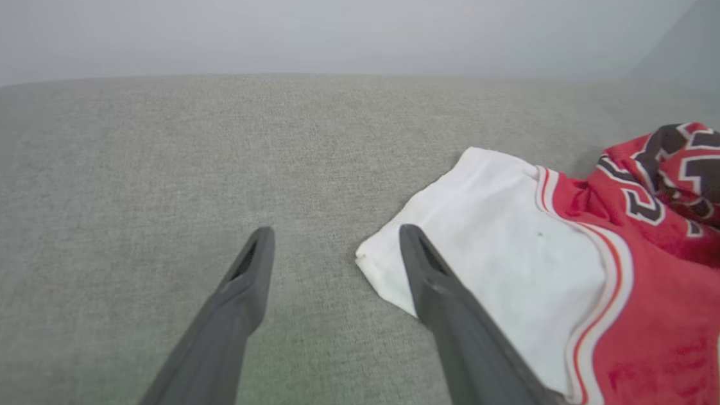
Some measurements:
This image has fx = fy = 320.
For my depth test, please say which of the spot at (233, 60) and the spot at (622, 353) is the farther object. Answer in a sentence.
Of the spot at (233, 60) and the spot at (622, 353), the one with the larger depth is the spot at (233, 60).

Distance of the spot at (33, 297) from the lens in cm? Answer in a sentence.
The z-distance from the camera to the spot at (33, 297) is 14.0 centimetres.

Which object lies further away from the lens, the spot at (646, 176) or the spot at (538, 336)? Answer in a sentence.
Between the spot at (646, 176) and the spot at (538, 336), the greater distance from the camera belongs to the spot at (646, 176).

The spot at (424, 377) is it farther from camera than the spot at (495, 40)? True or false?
false

